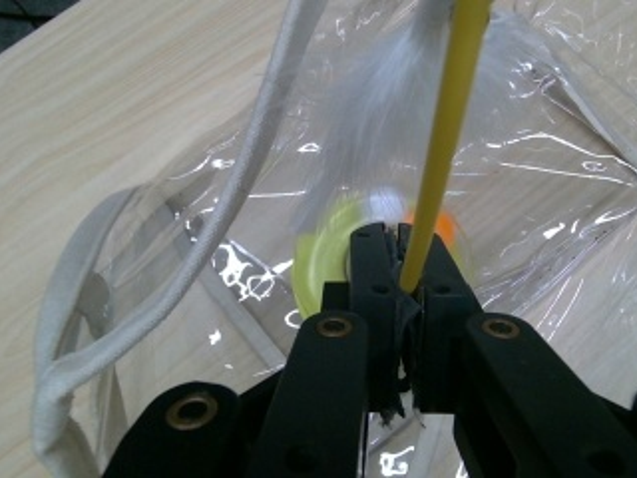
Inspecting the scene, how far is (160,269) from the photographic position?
10.83 inches

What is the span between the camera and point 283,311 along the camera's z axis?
25.8 cm

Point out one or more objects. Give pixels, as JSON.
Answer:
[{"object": "thin yellow stick", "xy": [450, 128]}]

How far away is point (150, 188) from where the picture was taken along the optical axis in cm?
28.5

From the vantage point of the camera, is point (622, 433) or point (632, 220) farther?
point (632, 220)

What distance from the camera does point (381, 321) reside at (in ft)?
0.283

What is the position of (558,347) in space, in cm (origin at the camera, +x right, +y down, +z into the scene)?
(13.8, 6.2, 23.7)

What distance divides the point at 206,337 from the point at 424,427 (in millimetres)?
136

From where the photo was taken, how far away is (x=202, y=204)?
27.8 cm

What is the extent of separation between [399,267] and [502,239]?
0.174 metres

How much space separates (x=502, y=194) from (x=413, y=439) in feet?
0.496

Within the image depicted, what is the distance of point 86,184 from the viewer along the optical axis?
0.958 feet

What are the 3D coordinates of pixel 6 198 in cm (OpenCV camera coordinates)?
(-20.2, -2.7, 29.8)

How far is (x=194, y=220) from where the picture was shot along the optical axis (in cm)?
27.6

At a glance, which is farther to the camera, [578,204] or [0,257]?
[0,257]

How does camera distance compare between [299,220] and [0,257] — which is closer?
[299,220]

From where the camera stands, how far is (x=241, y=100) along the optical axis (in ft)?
0.944

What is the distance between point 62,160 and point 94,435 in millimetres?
174
